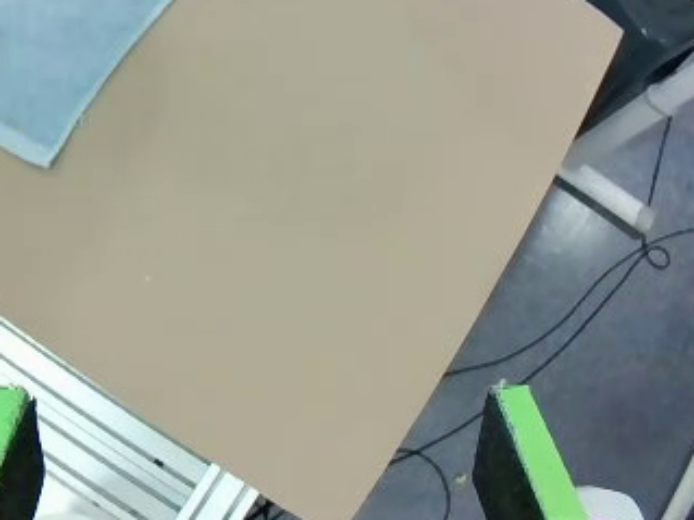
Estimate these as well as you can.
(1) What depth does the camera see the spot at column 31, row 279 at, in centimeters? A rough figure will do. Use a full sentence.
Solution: In camera coordinates, the spot at column 31, row 279 has a depth of 67 centimeters.
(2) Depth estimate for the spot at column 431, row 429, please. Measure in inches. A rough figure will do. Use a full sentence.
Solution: The distance from the camera to the spot at column 431, row 429 is 65 inches.
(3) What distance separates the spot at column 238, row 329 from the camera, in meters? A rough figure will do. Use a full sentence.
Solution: The estimated depth of the spot at column 238, row 329 from the camera is 0.70 meters.
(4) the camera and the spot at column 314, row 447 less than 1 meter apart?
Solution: yes
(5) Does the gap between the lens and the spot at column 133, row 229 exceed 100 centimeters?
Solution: no
